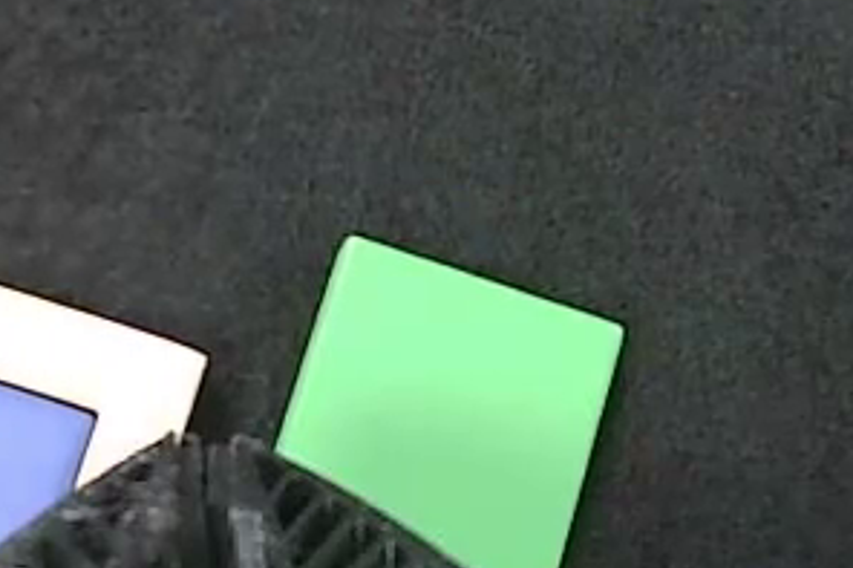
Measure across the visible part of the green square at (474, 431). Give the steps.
Actual size ~ 3.5 cm
Edge pixels: (301, 373), (582, 467)
Size in the image = sqrt((582 - 301)**2 + (467 - 373)**2) = 296 px
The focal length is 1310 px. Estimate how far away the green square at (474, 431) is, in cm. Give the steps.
Distance from the camera = focal length * actual size / size in the image = 1310 * 3.5 / 296 = 15.5 cm
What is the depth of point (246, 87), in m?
0.165
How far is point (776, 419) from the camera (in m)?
0.166
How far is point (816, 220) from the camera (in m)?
0.171
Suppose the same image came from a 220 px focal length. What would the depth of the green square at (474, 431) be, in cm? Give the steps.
Distance from the camera = focal length * actual size / size in the image = 220 * 3.5 / 296 = 2.6 cm
